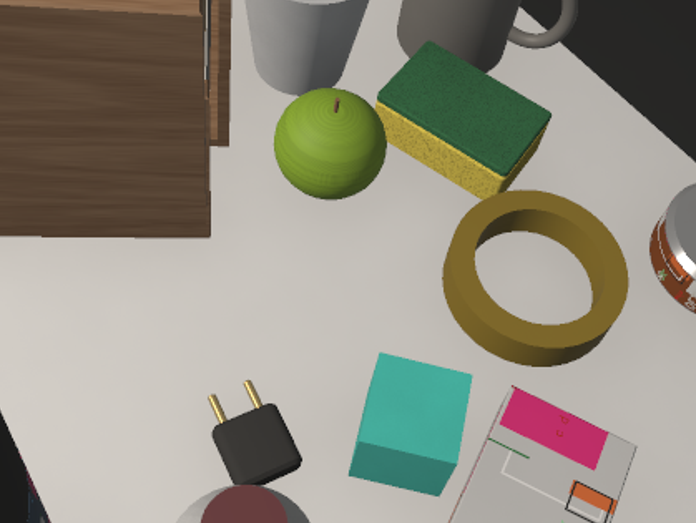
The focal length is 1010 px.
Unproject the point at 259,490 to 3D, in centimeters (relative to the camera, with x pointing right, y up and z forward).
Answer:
(-3.1, -8.1, 36.5)

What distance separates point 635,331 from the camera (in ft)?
1.88

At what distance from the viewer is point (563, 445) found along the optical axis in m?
0.50

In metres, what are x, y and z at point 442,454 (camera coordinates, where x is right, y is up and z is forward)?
(0.045, -0.090, 0.471)

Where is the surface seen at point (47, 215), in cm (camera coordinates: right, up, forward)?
(-11.6, 1.8, 40.4)

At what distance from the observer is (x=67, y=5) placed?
311mm

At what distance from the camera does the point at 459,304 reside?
1.808ft

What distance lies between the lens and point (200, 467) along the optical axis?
0.51 metres

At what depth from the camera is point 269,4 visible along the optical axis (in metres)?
0.56

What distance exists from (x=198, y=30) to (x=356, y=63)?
342mm

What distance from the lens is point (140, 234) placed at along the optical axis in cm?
55.7

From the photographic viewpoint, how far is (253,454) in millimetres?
497

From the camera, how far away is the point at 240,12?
666 mm
